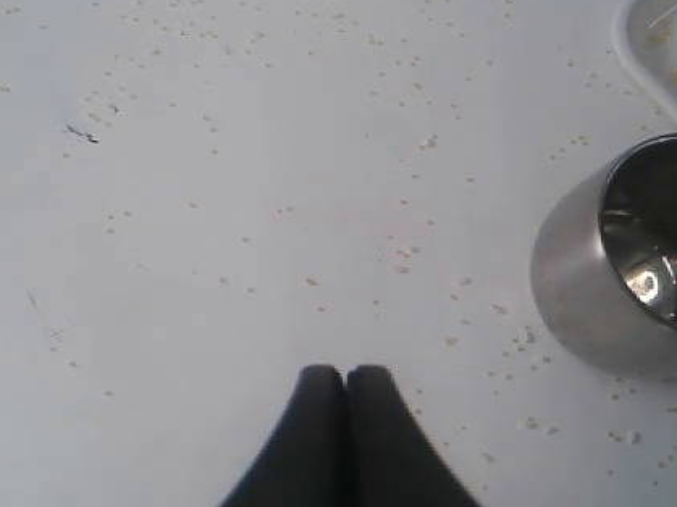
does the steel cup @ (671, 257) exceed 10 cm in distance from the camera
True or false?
True.
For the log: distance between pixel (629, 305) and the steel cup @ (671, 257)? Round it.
The estimated distance from the steel cup @ (671, 257) to pixel (629, 305) is 8 cm.
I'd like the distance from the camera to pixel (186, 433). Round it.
From the lens, pixel (186, 433) is about 30 cm away.
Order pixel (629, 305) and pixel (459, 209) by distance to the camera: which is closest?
Looking at pixel (629, 305) and pixel (459, 209), what sits nearer the lens is pixel (629, 305).
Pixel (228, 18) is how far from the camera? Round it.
Pixel (228, 18) is at a depth of 35 cm.
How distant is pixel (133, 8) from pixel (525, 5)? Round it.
The straight-line distance between pixel (525, 5) and pixel (133, 8) is 18 cm.
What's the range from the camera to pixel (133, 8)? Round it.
From where the picture was taken, pixel (133, 8) is about 35 cm away.
